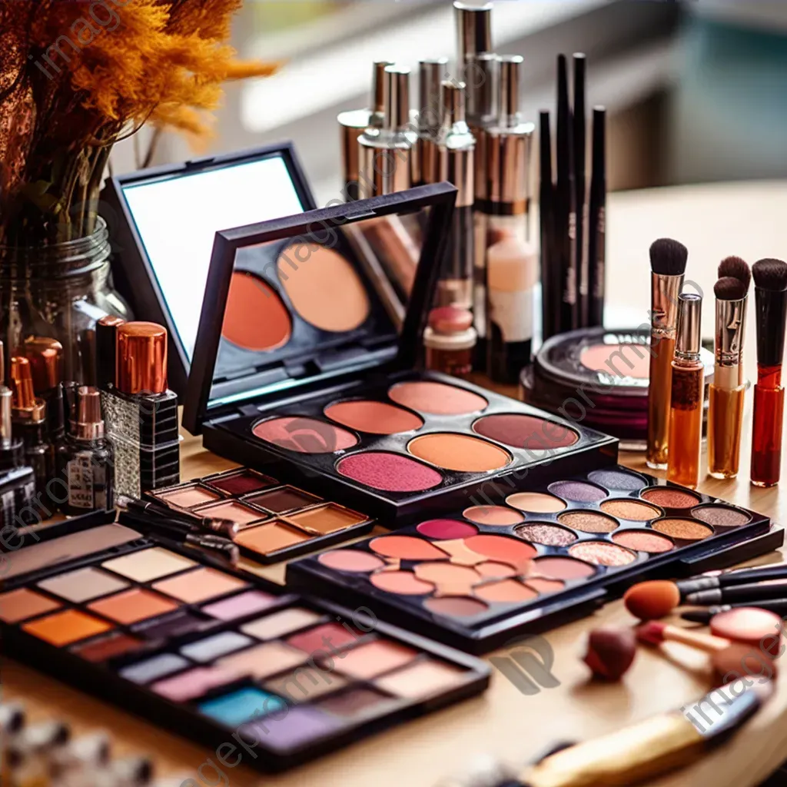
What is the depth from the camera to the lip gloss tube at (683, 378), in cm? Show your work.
Opposite edges: (691, 292), (682, 485)
Actual span across the line of sight ~ 9.6 cm
Span in the image = sqrt((691 - 682)**2 + (485 - 292)**2) = 193 px
Focal length ~ 2850 px
Depth = focal length * actual span / span in the image = 2850 * 9.6 / 193 = 141.8 cm
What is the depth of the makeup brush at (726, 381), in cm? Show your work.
Opposite edges: (733, 257), (722, 479)
Actual span across the line of sight ~ 11.1 cm
Span in the image = sqrt((733 - 722)**2 + (479 - 257)**2) = 222 px
Depth = focal length * actual span / span in the image = 2850 * 11.1 / 222 = 142.5 cm
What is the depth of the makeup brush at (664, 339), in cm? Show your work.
Opposite edges: (669, 238), (664, 469)
Actual span across the line of sight ~ 11.6 cm
Span in the image = sqrt((669 - 664)**2 + (469 - 238)**2) = 231 px
Depth = focal length * actual span / span in the image = 2850 * 11.6 / 231 = 143.1 cm
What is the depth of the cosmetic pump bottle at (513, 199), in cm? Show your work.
Opposite edges: (511, 56), (511, 383)
Actual span across the line of sight ~ 17.9 cm
Span in the image = 383 - 56 = 327 px
Depth = focal length * actual span / span in the image = 2850 * 17.9 / 327 = 156.0 cm
